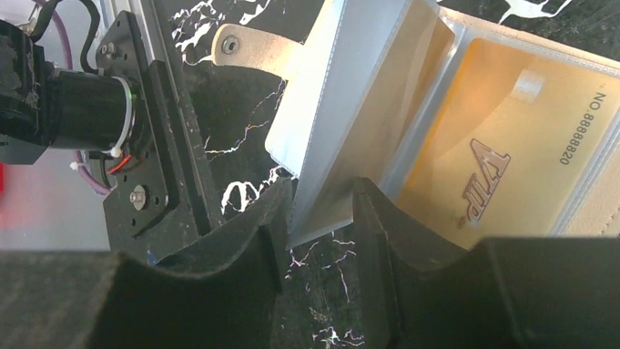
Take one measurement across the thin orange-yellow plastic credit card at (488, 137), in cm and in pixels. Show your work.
Real span ≈ 5.3 cm
Endpoints: (437, 114), (579, 179)
Apparent span = √((579 − 437)² + (179 − 114)²) = 156 px
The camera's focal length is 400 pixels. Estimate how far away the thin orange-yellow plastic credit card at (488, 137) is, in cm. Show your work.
Depth = focal length × real span / apparent span = 400 × 5.3 / 156 = 13.6 cm
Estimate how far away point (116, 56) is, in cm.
35.7
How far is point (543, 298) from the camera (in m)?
0.034
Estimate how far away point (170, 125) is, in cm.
30.0
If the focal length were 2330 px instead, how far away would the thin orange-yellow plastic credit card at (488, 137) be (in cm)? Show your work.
Depth = focal length × real span / apparent span = 2330 × 5.3 / 156 = 79.2 cm
